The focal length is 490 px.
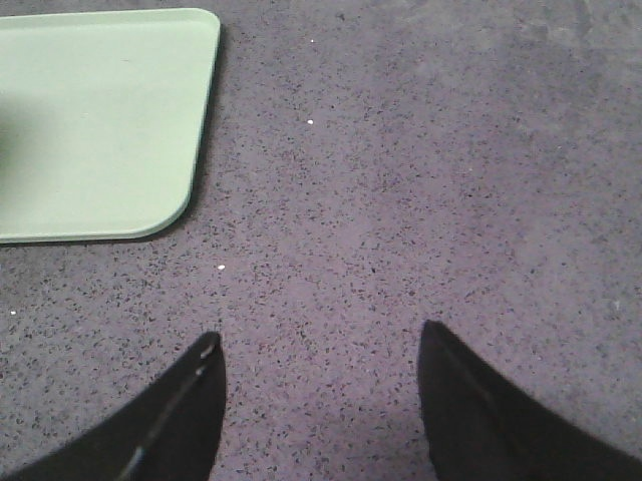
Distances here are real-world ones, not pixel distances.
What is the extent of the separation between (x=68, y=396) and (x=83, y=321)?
0.044 m

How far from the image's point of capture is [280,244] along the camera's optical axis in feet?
1.035

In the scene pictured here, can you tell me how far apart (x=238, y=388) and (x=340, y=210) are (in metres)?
0.131

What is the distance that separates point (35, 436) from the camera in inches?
9.89

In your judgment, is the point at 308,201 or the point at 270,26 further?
the point at 270,26

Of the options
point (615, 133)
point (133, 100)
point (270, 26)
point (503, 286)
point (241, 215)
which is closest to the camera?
point (503, 286)

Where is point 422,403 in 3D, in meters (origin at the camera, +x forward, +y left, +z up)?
(0.110, -0.023, -0.039)

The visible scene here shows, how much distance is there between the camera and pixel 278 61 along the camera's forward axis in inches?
17.08

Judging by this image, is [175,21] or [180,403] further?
[175,21]

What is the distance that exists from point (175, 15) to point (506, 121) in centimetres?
31.6

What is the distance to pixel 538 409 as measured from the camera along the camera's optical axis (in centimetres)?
7.7

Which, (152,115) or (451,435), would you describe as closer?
(451,435)

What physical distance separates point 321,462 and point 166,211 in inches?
7.13

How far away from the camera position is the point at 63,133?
0.384 m

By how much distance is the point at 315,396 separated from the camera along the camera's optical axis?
0.843 ft

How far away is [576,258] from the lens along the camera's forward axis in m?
0.300

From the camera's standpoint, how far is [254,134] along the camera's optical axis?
0.379 meters

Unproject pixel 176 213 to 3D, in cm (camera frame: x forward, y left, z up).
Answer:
(31.8, 9.1, 1.0)

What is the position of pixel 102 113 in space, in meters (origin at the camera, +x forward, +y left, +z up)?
(0.396, 0.171, 0.092)

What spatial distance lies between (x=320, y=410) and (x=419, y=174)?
0.175 metres

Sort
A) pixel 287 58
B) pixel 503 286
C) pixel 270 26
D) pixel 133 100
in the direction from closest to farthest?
1. pixel 503 286
2. pixel 133 100
3. pixel 287 58
4. pixel 270 26

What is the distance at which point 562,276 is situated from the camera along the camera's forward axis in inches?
11.55

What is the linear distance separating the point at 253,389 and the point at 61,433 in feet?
0.320
